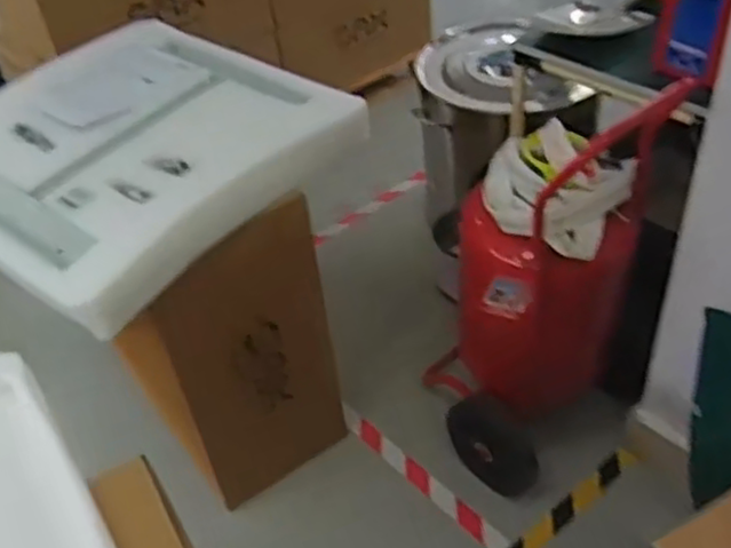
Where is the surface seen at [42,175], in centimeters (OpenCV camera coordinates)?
(-64.5, -19.7, 155.9)

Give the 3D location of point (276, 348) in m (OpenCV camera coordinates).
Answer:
(-0.189, 0.157, 1.649)

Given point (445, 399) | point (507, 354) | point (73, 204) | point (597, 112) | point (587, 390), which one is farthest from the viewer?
point (597, 112)

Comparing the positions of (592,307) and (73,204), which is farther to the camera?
(592,307)

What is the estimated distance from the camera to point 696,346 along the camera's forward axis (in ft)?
5.23

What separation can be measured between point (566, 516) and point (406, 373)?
0.61 metres

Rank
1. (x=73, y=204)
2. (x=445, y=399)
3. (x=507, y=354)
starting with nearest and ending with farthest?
(x=73, y=204) → (x=507, y=354) → (x=445, y=399)

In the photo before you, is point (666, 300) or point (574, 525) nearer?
point (666, 300)

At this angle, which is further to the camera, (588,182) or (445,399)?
(445,399)

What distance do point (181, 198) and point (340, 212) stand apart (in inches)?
48.77

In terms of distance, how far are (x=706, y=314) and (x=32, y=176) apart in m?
1.36

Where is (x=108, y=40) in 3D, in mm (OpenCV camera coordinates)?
(-619, -561, 1884)

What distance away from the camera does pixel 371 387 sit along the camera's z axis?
7.382ft

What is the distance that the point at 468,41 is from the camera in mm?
2597

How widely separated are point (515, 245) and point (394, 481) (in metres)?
0.71

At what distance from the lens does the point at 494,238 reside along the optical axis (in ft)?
5.05

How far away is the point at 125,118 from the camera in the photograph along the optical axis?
1657 mm

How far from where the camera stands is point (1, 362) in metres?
1.04

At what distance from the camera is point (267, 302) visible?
1.57 meters

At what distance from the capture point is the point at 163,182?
141.4cm

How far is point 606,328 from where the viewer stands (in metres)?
1.72

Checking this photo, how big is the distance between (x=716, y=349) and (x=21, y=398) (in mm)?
1259

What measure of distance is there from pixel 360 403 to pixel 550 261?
96.6cm
